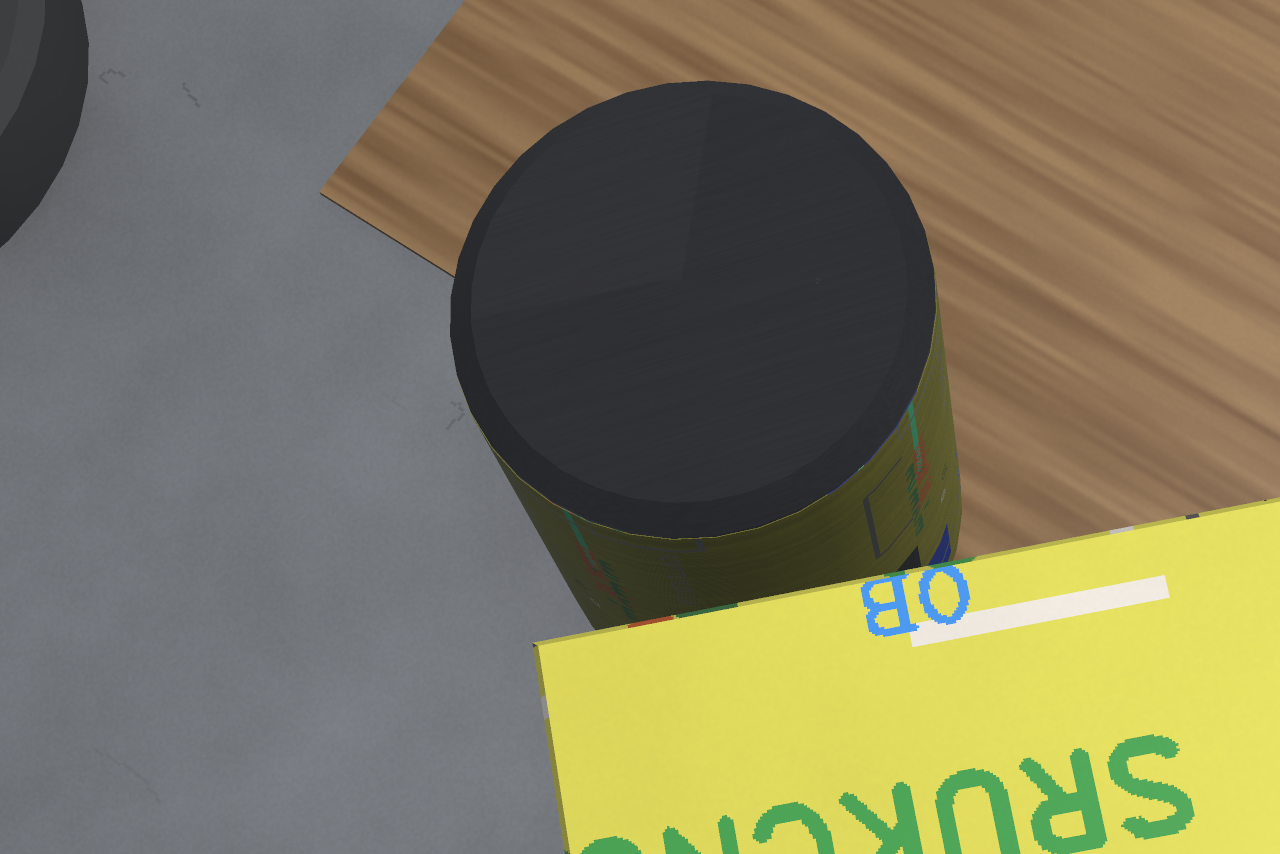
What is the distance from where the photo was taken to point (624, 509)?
17.71 inches

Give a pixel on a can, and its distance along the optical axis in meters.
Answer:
(709, 353), 0.455 meters

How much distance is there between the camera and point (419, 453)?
0.576 m

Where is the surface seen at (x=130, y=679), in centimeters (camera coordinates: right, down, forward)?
(-9.5, 4.7, 56.9)

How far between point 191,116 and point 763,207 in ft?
0.600

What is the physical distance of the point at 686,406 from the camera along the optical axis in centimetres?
45.2

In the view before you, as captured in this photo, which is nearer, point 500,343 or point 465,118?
point 500,343

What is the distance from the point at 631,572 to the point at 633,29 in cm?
15.9

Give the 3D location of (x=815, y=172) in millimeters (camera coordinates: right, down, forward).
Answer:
(26, -38, 462)

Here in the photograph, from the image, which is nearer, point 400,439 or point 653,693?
point 653,693

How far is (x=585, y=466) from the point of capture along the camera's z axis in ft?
1.481

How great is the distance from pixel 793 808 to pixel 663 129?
12.6 cm

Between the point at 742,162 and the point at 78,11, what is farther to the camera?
the point at 78,11

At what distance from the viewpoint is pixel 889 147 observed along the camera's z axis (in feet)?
1.908

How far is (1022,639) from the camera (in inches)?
15.28

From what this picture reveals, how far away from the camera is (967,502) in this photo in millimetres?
556

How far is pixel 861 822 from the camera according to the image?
38.3 centimetres

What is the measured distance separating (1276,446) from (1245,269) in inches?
1.37
